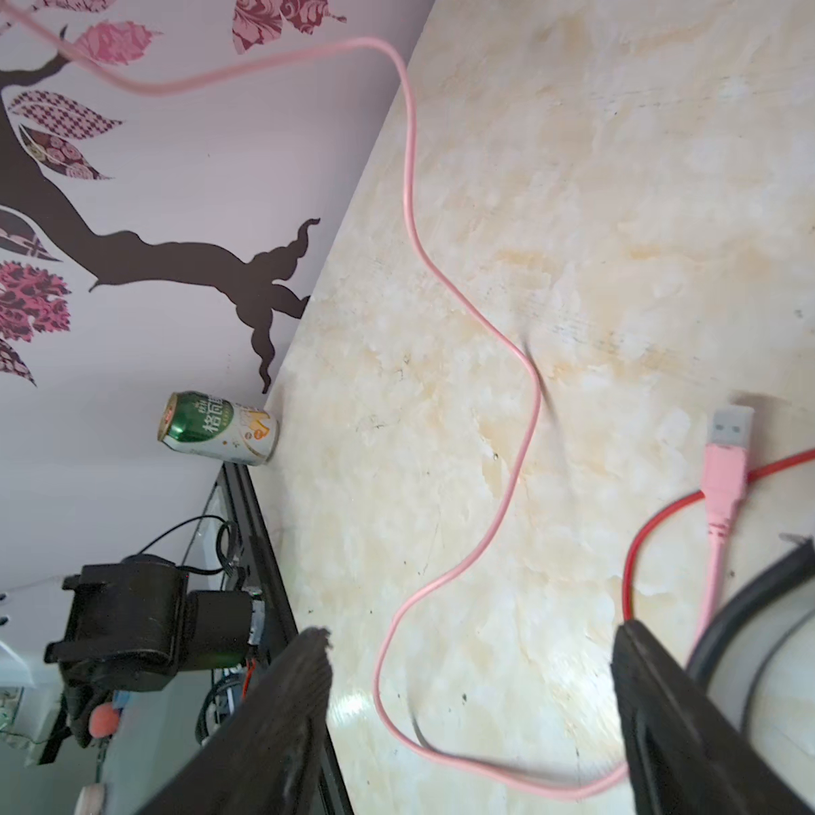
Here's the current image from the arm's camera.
### Are both of these false from the camera's view: 'the black headband at (746, 620) is left of the gripper' and 'the gripper is right of the black headband at (746, 620)'? Return JSON.
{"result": "yes"}

### Where should a robot be, left or right of the black headband at (746, 620), to push it away from the side edge of the picture it's nearest? Return JSON.
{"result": "right"}

### Which of the black headband at (746, 620) or the USB plug at (726, 459) has the larger y coordinate if y increases downward in the image? Return JSON.
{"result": "the black headband"}

### Moving your eyes upward from the bottom of the picture, which do you hit first: the black headband at (746, 620) or the USB plug at (726, 459)? Return JSON.
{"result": "the black headband"}

